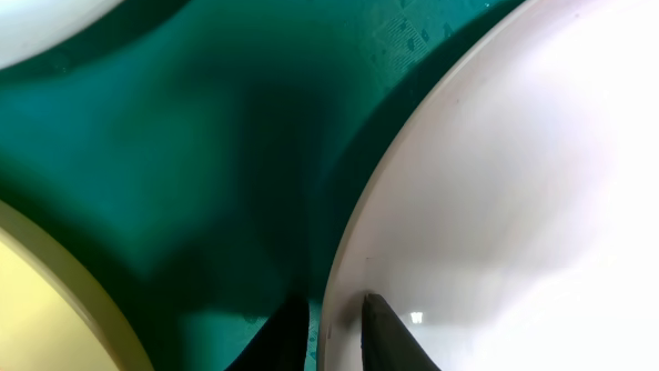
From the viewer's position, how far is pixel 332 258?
9.7cm

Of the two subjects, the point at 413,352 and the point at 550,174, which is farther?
the point at 550,174

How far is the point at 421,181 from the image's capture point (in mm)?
91

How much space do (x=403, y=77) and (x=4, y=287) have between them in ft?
0.368

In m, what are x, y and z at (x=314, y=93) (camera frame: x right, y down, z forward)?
(-0.004, -0.022, 0.087)

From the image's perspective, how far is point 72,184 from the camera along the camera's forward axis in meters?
0.091

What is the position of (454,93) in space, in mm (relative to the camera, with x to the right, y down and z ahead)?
(30, -22, 86)

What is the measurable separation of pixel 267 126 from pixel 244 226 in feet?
0.088

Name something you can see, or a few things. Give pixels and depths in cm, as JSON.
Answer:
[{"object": "turquoise tray floor", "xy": [200, 150], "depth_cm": 9.0}]

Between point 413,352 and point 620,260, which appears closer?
point 413,352

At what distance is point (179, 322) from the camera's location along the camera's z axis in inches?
3.97

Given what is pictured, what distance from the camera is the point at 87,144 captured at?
89 mm

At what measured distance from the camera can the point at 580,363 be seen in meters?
0.108

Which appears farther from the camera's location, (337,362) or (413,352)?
(337,362)

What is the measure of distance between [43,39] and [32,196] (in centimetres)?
3.9

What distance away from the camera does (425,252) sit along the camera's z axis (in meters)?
0.097

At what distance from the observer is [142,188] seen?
92 millimetres

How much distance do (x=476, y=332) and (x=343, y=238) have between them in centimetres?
5.0
